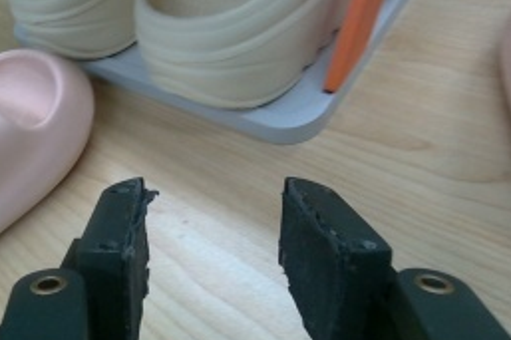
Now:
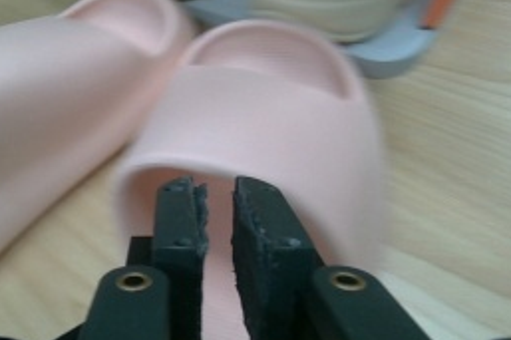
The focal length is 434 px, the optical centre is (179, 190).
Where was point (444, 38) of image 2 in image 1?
[349, 101]
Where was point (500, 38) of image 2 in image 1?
[406, 101]
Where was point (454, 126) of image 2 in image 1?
[356, 198]
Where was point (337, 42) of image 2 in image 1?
[232, 109]
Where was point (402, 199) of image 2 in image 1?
hidden
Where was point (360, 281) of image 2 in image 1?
on the gripper
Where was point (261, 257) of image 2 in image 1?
on the gripper
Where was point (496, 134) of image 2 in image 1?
[399, 208]
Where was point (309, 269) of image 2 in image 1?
on the gripper
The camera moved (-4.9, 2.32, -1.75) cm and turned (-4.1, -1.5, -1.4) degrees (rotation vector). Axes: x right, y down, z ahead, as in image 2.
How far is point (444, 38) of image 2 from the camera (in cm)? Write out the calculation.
Same point in image 1: (349, 101)
Lens distortion: small
Corrected for the turn = (349, 101) rotated by (4.1, 1.5, 1.4) degrees = (368, 71)
Disparity in x = 368 − 444 = -76 px
Pixels from centre = 368 − 179 = 189 px
Depth = (focal length × move right − pixels from centre × move ahead) / disparity = (434 × (-4.9) − 189 × (-1.75)) / (-76) = (-2126.6 − (-330.75)) / (-76) = -1795.85 / (-76) = 23.6 cm
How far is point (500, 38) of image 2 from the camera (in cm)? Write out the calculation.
Same point in image 1: (406, 101)
Lens distortion: small
Corrected for the turn = (406, 101) rotated by (4.1, 1.5, 1.4) degrees = (427, 72)
Disparity in x = 427 − 500 = -73 px
Pixels from centre = 427 − 179 = 248 px
Depth = (focal length × move right − pixels from centre × move ahead) / disparity = (434 × (-4.9) − 248 × (-1.75)) / (-73) = (-2126.6 − (-434)) / (-73) = -1692.6 / (-73) = 23.2 cm
